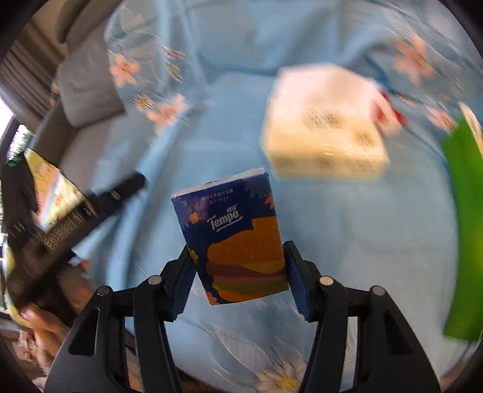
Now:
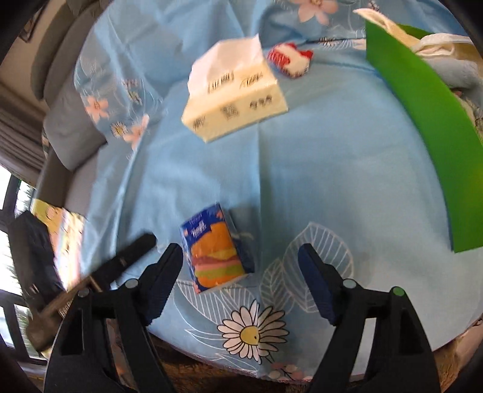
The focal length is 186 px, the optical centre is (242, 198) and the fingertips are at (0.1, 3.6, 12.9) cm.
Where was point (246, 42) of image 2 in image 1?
[358, 82]
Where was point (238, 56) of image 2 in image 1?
[348, 96]
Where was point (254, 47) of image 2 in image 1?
[366, 94]
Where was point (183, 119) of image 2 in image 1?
[265, 146]
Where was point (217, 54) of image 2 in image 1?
[324, 82]
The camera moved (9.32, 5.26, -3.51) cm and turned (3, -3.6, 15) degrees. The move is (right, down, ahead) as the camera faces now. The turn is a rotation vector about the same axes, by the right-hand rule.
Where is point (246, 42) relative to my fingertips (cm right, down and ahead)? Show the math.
Match in image 1: (358, 82)
Lens distortion: too large to triangulate
Depth by eye ≈ 17.0 cm
Right of the camera ≈ 0.5 cm
Down from the camera ≈ -19.2 cm
Offset = (right, down, depth) − fingertips = (0.5, -19.2, 17.0) − (0.1, 3.6, 12.9) = (0.4, -22.8, 4.1) cm
Is that point where the fingertips would close? no
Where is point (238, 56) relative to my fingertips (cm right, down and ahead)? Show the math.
Match in image 1: (348, 96)
Lens distortion: too large to triangulate
Depth by eye ≈ 18.0 cm
Right of the camera ≈ -0.6 cm
Down from the camera ≈ -17.4 cm
Offset = (right, down, depth) − fingertips = (-0.6, -17.4, 18.0) − (0.1, 3.6, 12.9) = (-0.7, -21.0, 5.1) cm
Is that point where the fingertips would close? no
